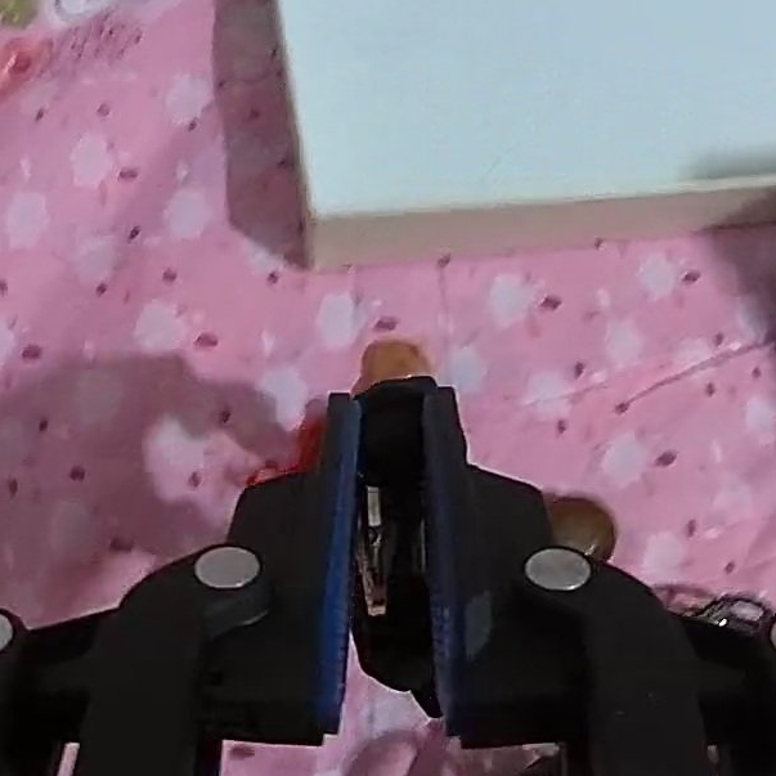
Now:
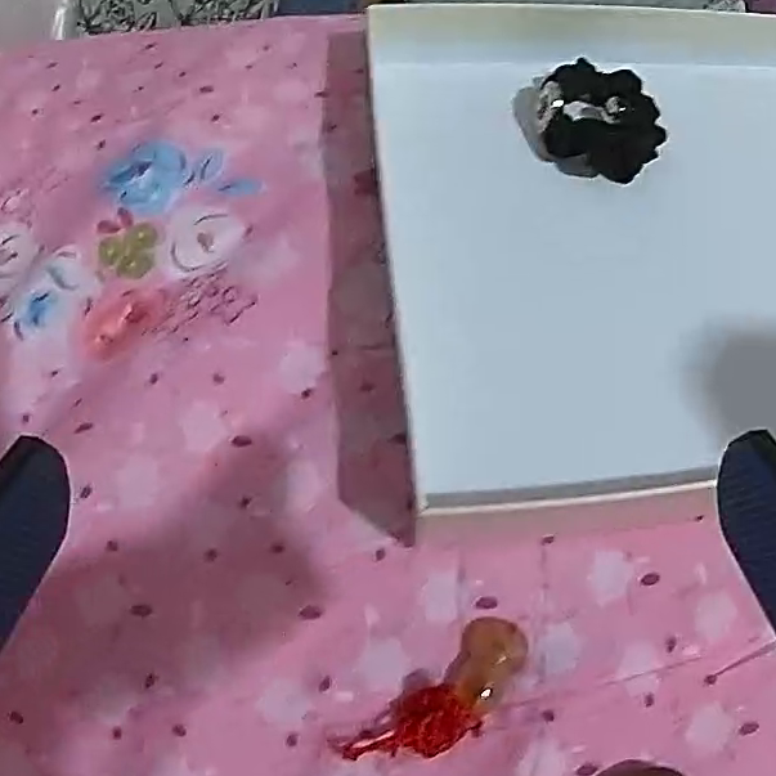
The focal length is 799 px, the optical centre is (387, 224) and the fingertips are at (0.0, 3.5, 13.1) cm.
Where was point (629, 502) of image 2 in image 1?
[529, 215]
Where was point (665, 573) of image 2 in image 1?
[567, 298]
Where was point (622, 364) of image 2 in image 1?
[515, 98]
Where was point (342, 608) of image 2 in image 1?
[238, 334]
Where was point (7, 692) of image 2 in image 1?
out of view
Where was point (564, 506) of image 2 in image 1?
[463, 214]
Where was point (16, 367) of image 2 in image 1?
out of view
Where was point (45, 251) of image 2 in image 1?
out of view
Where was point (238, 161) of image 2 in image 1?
out of view
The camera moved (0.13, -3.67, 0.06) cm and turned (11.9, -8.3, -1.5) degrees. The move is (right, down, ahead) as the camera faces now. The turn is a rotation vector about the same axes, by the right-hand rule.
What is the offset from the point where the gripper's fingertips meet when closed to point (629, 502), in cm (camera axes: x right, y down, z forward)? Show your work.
Match in image 1: (529, 215)
Lens distortion: too large to triangulate
Depth by eye ≈ 21.1 cm
Right of the camera ≈ 6.9 cm
Down from the camera ≈ 8.0 cm
From the fingertips = (right, down, depth) - fingertips = (6.9, 8.0, 21.1) - (0.0, 3.5, 13.1) = (6.9, 4.5, 8.0) cm
If I closed now, would that point be between the fingertips? no
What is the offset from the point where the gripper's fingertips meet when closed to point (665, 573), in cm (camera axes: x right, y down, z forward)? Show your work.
Match in image 1: (567, 298)
Lens distortion: too large to triangulate
Depth by eye ≈ 22.4 cm
Right of the camera ≈ 8.8 cm
Down from the camera ≈ 11.0 cm
From the fingertips = (right, down, depth) - fingertips = (8.8, 11.0, 22.4) - (0.0, 3.5, 13.1) = (8.8, 7.5, 9.3) cm
If I closed now, would that point be between the fingertips? no
